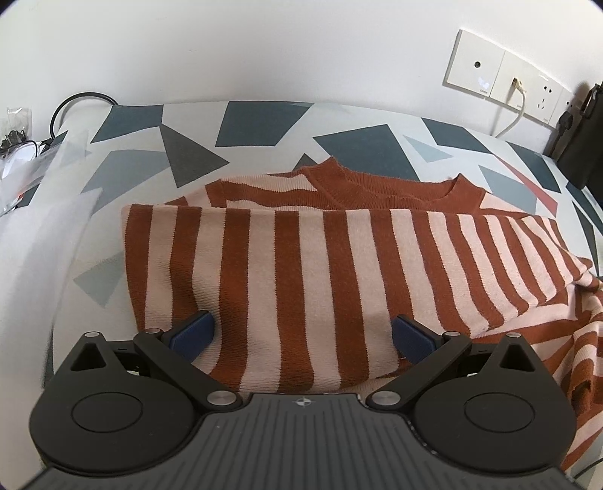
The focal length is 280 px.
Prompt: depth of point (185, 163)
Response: Somewhere near 0.240 meters.

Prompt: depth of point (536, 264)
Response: Somewhere near 0.193 meters.

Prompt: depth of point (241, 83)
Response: Somewhere near 0.322 meters.

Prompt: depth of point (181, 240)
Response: Somewhere near 0.171 meters.

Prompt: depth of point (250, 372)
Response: Somewhere near 0.133 meters.

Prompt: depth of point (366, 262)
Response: Somewhere near 0.183 meters.

